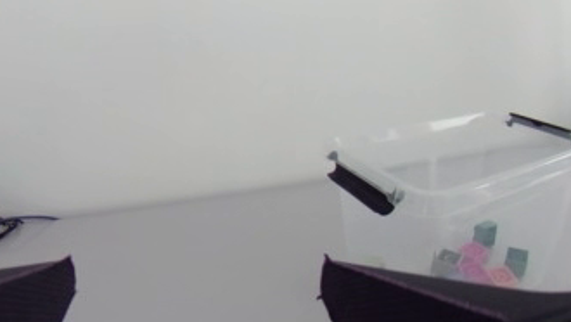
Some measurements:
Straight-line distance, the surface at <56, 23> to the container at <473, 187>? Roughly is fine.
Estimated: 69 centimeters.

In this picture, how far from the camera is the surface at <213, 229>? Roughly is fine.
Maybe 62 centimeters.

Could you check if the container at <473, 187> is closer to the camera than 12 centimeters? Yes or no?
no

